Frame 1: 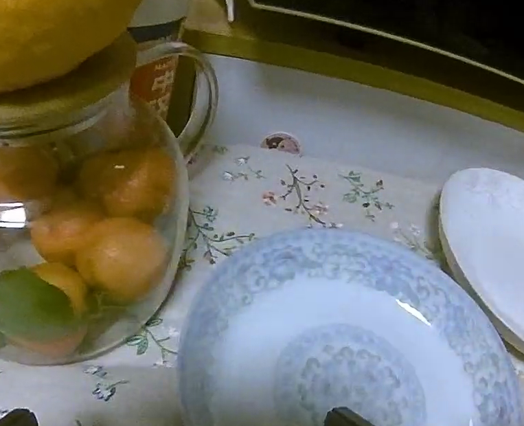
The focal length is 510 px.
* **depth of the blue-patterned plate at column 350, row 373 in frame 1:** 25.2 centimeters.
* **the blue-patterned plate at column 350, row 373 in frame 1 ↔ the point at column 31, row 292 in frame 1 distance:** 16.2 centimeters.
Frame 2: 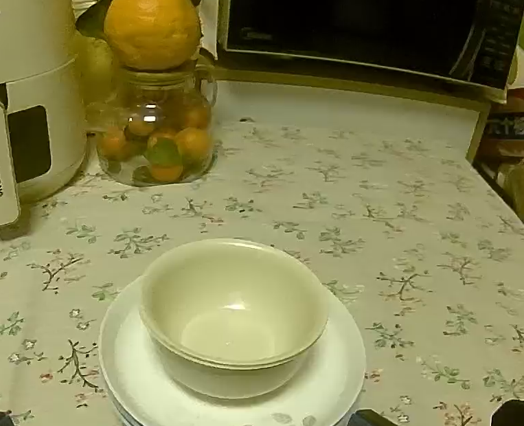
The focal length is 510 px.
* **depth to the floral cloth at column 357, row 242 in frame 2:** 53.2 centimeters.
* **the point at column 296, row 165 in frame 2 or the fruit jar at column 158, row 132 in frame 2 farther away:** The point at column 296, row 165 in frame 2.
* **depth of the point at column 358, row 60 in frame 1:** 34.6 centimeters.
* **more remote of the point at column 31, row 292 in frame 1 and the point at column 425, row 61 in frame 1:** The point at column 425, row 61 in frame 1.
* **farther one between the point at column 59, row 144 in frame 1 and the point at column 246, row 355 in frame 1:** The point at column 246, row 355 in frame 1.
